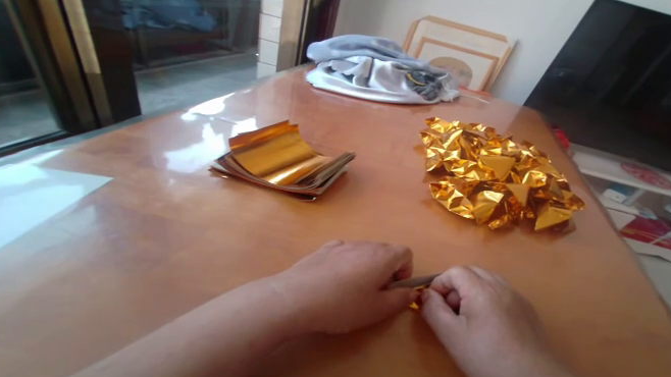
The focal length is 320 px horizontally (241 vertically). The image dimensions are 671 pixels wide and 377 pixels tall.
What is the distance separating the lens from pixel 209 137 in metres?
0.57

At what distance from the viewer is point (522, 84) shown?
1.22 metres

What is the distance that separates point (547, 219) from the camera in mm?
427

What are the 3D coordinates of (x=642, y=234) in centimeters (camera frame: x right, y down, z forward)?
(160.5, 34.4, 145.6)

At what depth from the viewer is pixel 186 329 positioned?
0.24 m

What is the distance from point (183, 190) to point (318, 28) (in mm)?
1188

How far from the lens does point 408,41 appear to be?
138.6 centimetres

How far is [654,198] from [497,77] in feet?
4.40

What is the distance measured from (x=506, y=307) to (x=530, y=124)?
929 millimetres

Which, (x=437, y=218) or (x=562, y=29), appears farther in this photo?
(x=562, y=29)

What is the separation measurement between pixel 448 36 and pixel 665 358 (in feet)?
5.10

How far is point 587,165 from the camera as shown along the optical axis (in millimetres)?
1232

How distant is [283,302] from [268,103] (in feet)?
5.34

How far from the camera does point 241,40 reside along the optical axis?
1.84 metres

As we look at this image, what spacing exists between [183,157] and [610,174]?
5.139 feet

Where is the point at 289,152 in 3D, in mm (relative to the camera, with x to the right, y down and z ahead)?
(-60, -71, 482)

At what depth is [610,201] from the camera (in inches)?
50.97

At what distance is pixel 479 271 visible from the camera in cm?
31.4

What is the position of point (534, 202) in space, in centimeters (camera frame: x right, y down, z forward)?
(30.6, 3.2, 45.7)
